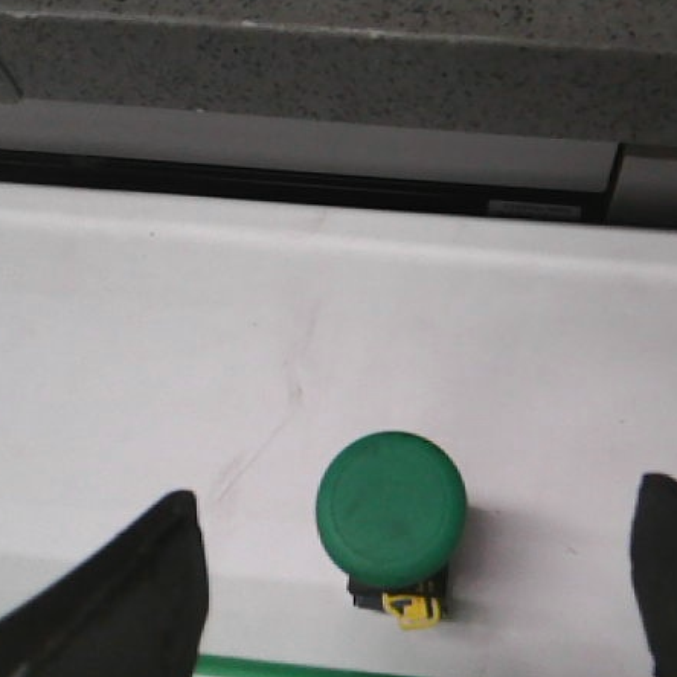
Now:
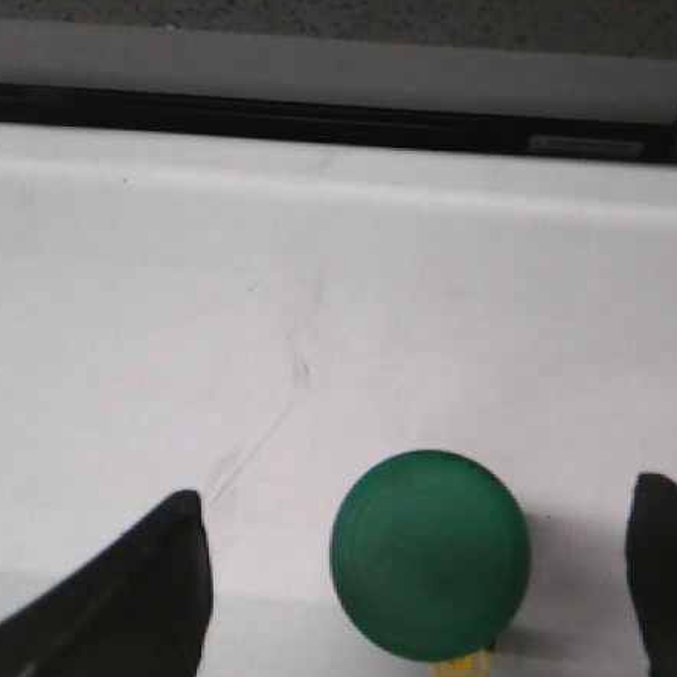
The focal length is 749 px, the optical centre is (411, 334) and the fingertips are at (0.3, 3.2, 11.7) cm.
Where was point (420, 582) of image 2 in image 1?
[383, 526]
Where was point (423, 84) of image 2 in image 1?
[401, 157]
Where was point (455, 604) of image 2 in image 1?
[408, 542]
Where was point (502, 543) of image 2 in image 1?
[446, 499]
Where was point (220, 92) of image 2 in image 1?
[235, 161]
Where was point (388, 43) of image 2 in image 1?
[372, 126]
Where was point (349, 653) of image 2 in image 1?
[330, 623]
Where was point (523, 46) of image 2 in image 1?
[477, 129]
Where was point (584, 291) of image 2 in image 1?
[531, 326]
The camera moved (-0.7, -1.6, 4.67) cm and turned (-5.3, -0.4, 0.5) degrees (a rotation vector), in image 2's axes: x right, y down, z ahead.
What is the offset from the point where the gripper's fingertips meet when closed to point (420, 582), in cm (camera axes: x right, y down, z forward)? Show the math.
Match in image 1: (383, 526)
Lens distortion: small
Without the rotation = (383, 526) rotated by (5.3, 0.4, -0.5) degrees = (390, 454)
Parallax in y = 454 - 582 = -128 px
Pixels from centre = 454 - 334 = 120 px
Depth = (focal length * move down - pixels from centre * move ahead) / parallax = (749 * (-1.6) - 120 * 4.67) / (-128) = (-1198.4 - 560.4) / (-128) = -1758.8 / (-128) = 13.7 cm
Right of the camera = (x - centre x) * depth / focal length = (420 - 411) * 13.7 / 749 = 0.2 cm
Down from the camera = (y - centre y) * depth / focal length = (582 - 334) * 13.7 / 749 = 4.5 cm
Offset = (right, down, depth) - fingertips = (0.2, 4.5, 13.7) - (0.3, 3.2, 11.7) = (-0.1, 1.3, 2.0) cm
Between the fingers? no
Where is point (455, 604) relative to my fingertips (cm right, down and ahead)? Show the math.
Match in image 1: (408, 542)
Lens distortion: small
Without the rotation = (408, 542) rotated by (5.3, 0.4, -0.5) degrees = (415, 469)
Parallax in y = 469 - 604 = -135 px
Pixels from centre = 469 - 334 = 135 px
Depth = (focal length * move down - pixels from centre * move ahead) / parallax = (749 * (-1.6) - 135 * 4.67) / (-135) = (-1198.4 - 630.45) / (-135) = -1828.85 / (-135) = 13.5 cm
Right of the camera = (x - centre x) * depth / focal length = (455 - 411) * 13.5 / 749 = 0.8 cm
Down from the camera = (y - centre y) * depth / focal length = (604 - 334) * 13.5 / 749 = 4.9 cm
Offset = (right, down, depth) - fingertips = (0.8, 4.9, 13.5) - (0.3, 3.2, 11.7) = (0.5, 1.7, 1.8) cm
Between the fingers? no
